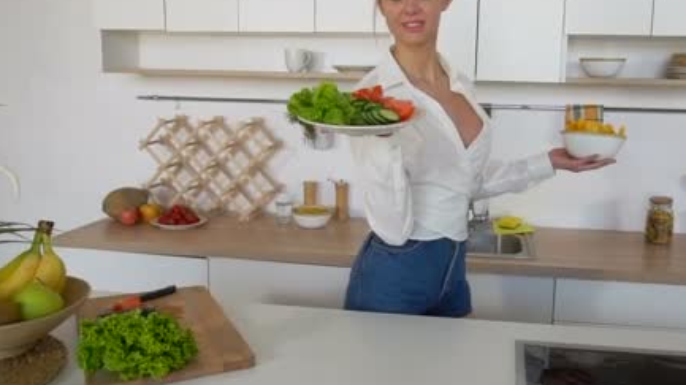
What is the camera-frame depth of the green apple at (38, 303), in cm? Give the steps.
Opposite edges: (20, 314), (61, 295)
Actual size across the line of sight: about 6.2 cm
Apparent size = sqrt((61 - 20)^2 + (314 - 295)^2) = 45 px
Focal length: about 660 px
Distance from the camera = focal length * actual size / apparent size = 660 * 6.2 / 45 = 90.9 cm
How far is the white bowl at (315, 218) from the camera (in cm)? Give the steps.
Opposite edges: (292, 215), (332, 216)
Actual size across the line of sight: about 13.6 cm
Apparent size = sqrt((332 - 292)^2 + (216 - 215)^2) = 40 px
Distance from the camera = focal length * actual size / apparent size = 660 * 13.6 / 40 = 224.4 cm
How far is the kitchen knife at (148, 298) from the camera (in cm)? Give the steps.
Opposite edges: (111, 308), (177, 290)
Actual size across the line of sight: about 11.9 cm
Apparent size = sqrt((177 - 111)^2 + (308 - 290)^2) = 68 px
Distance from the camera = focal length * actual size / apparent size = 660 * 11.9 / 68 = 115.5 cm
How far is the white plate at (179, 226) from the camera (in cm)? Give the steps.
Opposite edges: (151, 224), (206, 222)
Actual size across the line of sight: about 18.5 cm
Apparent size = sqrt((206 - 151)^2 + (224 - 222)^2) = 55 px
Distance from the camera = focal length * actual size / apparent size = 660 * 18.5 / 55 = 222.0 cm
